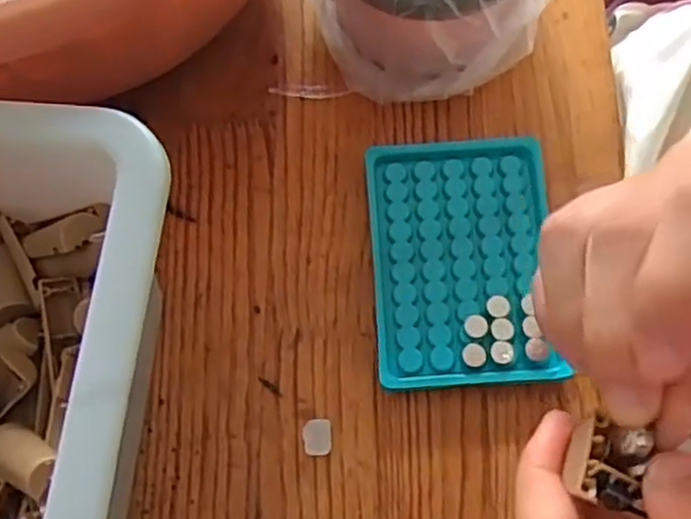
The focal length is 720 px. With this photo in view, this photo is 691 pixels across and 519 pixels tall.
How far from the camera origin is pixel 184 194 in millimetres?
403

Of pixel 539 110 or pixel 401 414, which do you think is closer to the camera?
pixel 401 414

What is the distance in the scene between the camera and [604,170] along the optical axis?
0.40 m

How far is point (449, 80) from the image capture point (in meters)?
0.40

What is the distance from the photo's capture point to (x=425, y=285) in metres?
0.37

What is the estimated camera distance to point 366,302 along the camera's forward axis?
379 millimetres

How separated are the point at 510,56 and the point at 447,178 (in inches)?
2.98

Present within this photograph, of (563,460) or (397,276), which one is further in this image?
(397,276)

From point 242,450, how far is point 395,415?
0.255 ft

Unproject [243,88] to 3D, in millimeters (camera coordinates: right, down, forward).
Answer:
(-61, -102, 429)

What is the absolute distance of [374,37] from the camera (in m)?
0.39

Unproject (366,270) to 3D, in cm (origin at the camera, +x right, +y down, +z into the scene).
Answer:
(1.1, 0.6, 38.4)

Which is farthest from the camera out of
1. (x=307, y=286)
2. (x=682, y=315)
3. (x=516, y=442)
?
(x=307, y=286)

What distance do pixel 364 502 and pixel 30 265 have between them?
188mm

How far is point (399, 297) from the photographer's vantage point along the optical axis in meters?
0.37

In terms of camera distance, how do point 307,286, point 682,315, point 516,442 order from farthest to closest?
point 307,286 > point 516,442 > point 682,315

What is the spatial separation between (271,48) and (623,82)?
20.8 centimetres

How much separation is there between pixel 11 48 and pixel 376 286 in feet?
0.65

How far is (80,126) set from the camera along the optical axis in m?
0.28

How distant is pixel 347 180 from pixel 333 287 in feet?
0.21

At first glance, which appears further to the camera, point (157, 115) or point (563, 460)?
point (157, 115)

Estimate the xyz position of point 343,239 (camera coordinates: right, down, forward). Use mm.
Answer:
(-1, -11, 391)

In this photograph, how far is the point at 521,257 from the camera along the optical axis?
0.37 m
